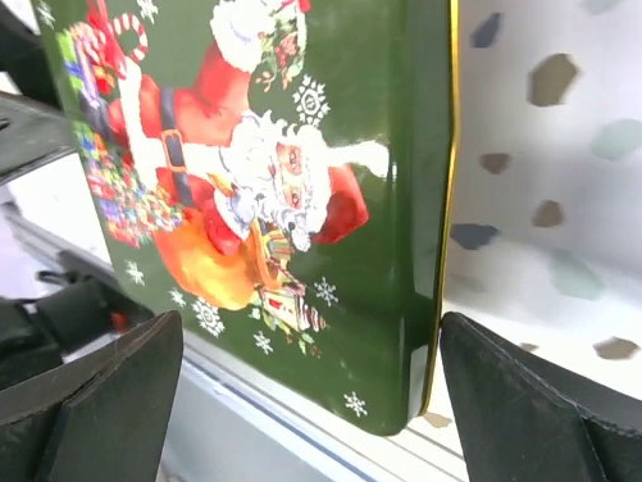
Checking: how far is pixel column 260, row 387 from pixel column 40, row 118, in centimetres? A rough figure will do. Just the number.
23
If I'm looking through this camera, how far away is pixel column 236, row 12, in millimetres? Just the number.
127
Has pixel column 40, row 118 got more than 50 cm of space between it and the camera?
no
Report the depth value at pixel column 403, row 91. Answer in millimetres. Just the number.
110
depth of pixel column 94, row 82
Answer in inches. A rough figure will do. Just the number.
7
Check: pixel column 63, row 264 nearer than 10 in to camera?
no
